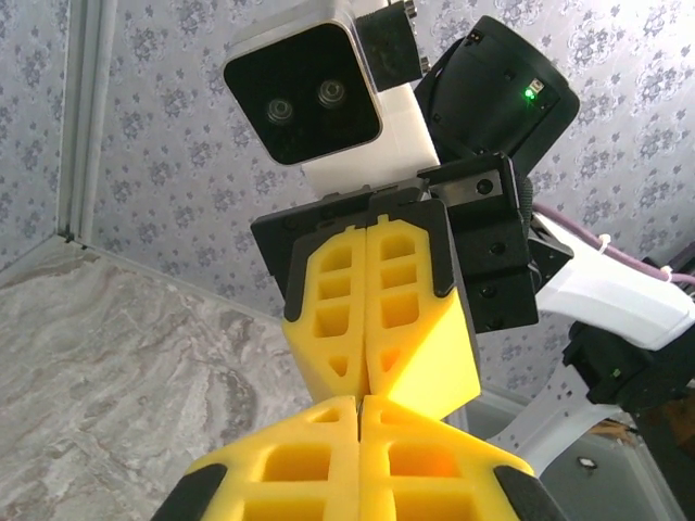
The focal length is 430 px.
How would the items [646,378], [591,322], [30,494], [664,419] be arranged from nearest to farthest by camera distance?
[591,322] → [646,378] → [30,494] → [664,419]

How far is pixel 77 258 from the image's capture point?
72.0 cm

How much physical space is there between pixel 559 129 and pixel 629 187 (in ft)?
1.843

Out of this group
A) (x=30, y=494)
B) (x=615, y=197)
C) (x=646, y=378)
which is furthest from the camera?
(x=615, y=197)

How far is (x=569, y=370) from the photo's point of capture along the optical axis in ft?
1.507

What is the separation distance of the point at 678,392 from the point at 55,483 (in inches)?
25.60

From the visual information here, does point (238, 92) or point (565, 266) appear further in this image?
point (565, 266)

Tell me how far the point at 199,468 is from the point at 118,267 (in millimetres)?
784

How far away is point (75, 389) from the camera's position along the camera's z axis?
552 millimetres

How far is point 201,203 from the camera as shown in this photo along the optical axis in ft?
2.492

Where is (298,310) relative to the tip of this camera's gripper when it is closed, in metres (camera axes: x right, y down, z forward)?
(-0.017, -0.021, 0.031)

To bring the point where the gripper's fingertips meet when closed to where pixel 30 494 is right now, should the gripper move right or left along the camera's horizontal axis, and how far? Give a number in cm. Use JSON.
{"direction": "left", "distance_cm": 34.4}

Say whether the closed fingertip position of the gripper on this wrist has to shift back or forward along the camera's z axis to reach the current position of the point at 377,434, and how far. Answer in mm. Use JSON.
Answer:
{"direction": "back", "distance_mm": 20}

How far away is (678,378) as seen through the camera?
15.24 inches

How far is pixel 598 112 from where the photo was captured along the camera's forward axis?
0.619 m

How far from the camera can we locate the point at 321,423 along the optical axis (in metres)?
0.077

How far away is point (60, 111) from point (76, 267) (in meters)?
0.248

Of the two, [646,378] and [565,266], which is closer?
[565,266]

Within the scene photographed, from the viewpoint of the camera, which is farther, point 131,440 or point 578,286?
point 131,440

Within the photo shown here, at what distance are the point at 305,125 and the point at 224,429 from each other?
0.560 metres

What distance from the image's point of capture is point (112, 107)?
0.679 meters

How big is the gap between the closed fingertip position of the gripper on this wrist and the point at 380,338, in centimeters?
2.2

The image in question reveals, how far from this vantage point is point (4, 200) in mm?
607

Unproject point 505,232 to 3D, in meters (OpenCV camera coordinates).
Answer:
(0.057, -0.011, 0.158)

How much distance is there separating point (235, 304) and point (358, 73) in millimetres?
716

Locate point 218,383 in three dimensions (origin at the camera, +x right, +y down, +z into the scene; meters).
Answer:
(-0.205, 0.187, 0.649)

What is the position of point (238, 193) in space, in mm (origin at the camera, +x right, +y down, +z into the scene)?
(-200, -118, 744)
